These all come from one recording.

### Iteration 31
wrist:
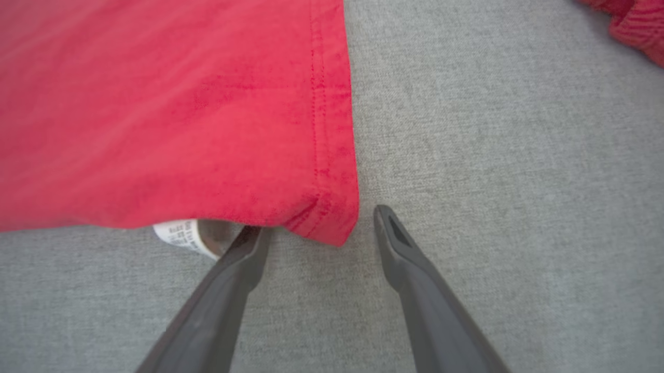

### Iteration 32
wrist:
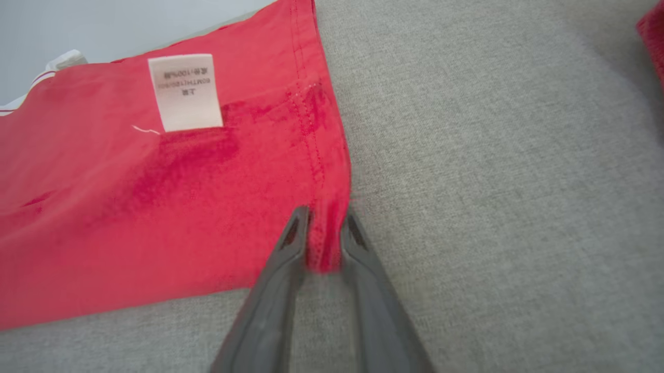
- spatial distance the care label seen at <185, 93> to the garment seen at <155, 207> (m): 0.055
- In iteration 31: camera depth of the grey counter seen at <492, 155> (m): 0.106
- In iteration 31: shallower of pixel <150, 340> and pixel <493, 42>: pixel <150, 340>
